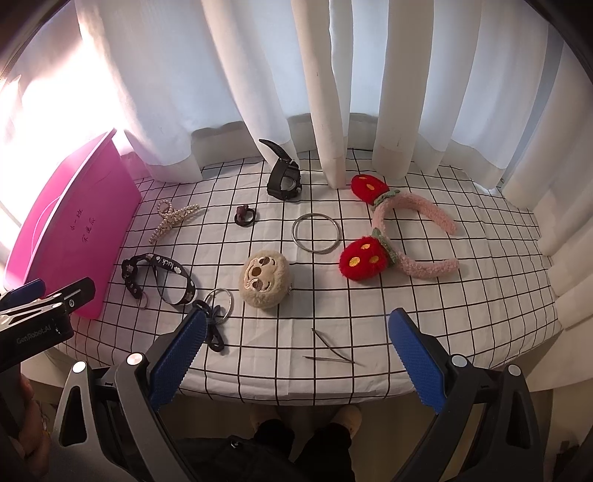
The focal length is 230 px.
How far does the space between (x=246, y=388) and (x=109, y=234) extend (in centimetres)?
36.3

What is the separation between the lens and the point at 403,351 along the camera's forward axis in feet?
0.291

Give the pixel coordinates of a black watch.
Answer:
(284,176)

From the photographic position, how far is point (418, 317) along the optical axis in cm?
26.9

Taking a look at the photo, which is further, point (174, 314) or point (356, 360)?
point (174, 314)

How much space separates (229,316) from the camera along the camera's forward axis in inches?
11.43

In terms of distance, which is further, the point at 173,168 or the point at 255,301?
the point at 173,168

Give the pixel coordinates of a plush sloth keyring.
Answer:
(264, 279)

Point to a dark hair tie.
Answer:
(245,215)

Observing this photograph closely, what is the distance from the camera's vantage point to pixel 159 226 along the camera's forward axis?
0.344 meters

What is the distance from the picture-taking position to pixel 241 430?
0.747 metres

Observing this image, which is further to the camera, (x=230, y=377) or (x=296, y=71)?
(x=296, y=71)

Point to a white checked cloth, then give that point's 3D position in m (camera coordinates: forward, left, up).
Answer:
(447, 316), at (0.265, -0.214, -0.090)

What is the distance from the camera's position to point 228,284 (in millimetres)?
313

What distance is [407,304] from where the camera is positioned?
0.280 m

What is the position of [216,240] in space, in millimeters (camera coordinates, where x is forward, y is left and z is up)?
(352, 130, 20)

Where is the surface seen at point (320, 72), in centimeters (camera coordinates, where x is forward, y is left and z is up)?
(20.9, -2.7, 21.4)

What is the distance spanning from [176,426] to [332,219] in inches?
45.84

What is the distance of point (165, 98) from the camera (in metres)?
0.276

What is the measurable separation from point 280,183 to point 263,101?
0.134 metres

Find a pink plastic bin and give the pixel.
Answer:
(74, 229)

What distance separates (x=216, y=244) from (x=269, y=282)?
13.3 centimetres

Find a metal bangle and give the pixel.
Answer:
(315, 232)
